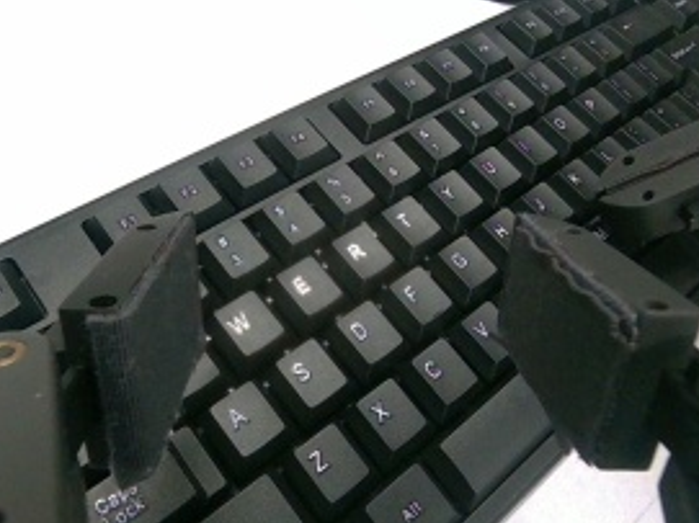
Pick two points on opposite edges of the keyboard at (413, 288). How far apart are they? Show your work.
Physical span ≈ 13.3 cm
Endpoints: (324, 95), (515, 507)
Apparent span = √((515 - 324)² + (507 - 95)²) = 454 px
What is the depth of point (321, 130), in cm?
17.4
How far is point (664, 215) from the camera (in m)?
0.154
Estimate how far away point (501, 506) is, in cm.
13.4
